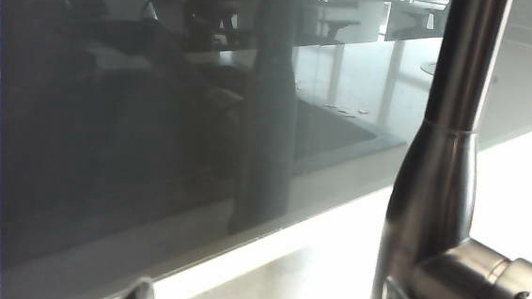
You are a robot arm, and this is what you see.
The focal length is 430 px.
Point to a faucet.
Answer:
(461, 86)
